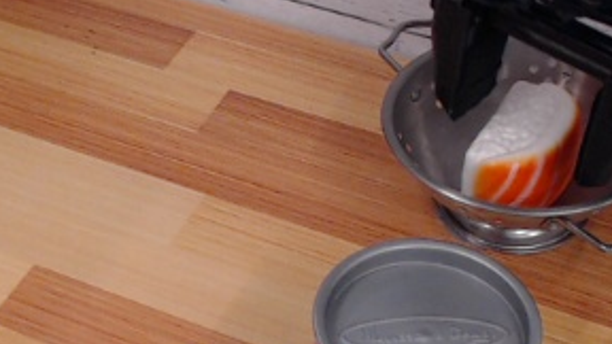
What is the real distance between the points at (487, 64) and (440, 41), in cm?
2.7
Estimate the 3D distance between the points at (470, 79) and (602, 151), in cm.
5.7
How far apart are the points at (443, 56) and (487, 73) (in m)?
0.027
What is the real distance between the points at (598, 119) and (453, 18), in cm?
5.8
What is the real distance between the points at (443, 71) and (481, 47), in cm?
1.5
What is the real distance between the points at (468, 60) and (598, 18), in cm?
5.7
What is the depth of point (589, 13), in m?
0.394
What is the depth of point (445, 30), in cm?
43.4
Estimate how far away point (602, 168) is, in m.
0.422
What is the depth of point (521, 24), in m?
0.423
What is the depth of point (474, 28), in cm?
43.1
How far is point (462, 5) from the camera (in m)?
0.423
